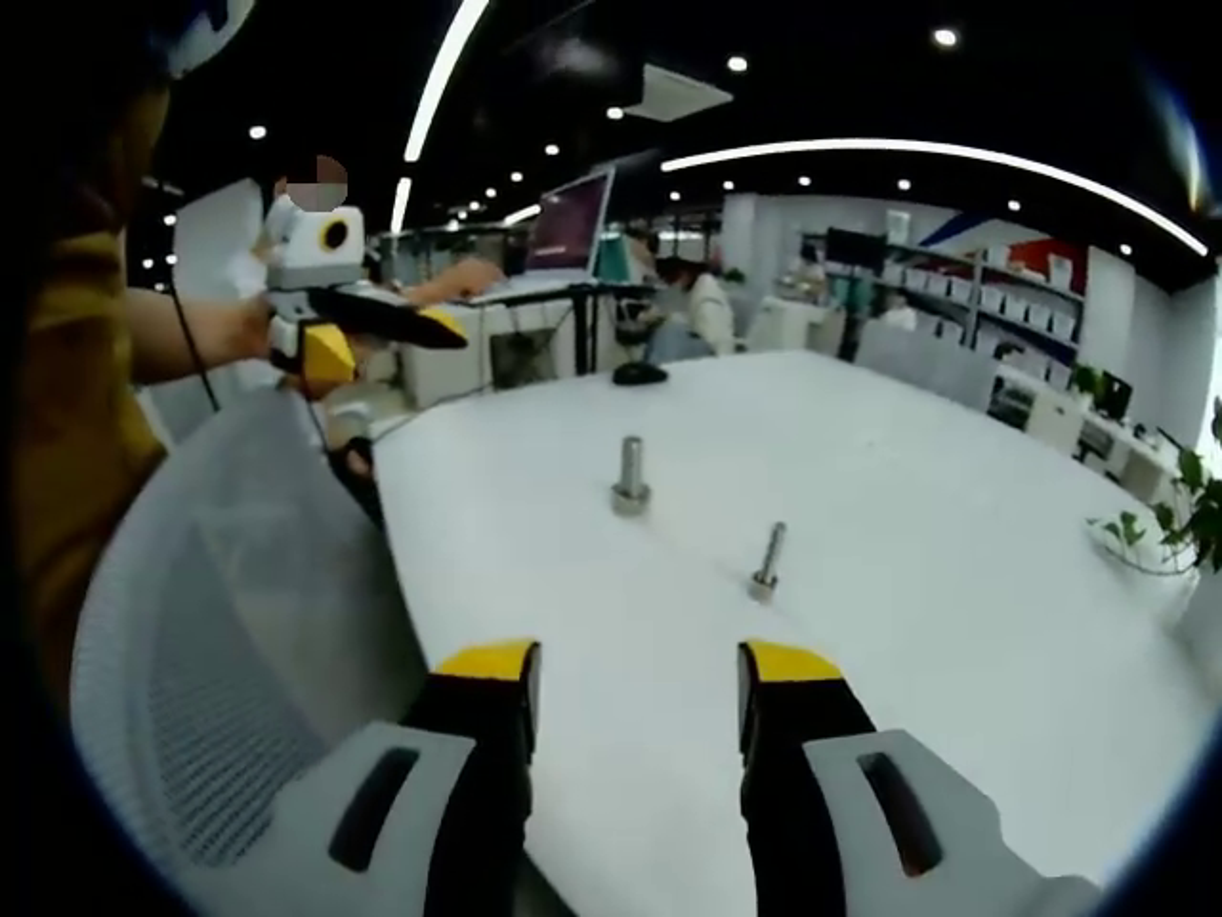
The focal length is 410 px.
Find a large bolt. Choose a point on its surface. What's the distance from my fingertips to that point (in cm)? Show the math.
Where the fingertips would meet: at (637, 652), depth ≈ 12.5 cm
Large bolt: at (631, 495), depth ≈ 35.7 cm
Forward = object depth − fingertip depth = 35.7 − 12.5 = 23.2 cm
Right of the fingertips ≈ 0.1 cm
Down from the fingertips ≈ -3.6 cm
Distance = √(forward² + right² + down²) = √(23.2² + 0.1² + (-3.6)²) = 23.5 cm
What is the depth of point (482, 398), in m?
0.641
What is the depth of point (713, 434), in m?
0.524
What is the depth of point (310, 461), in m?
0.298
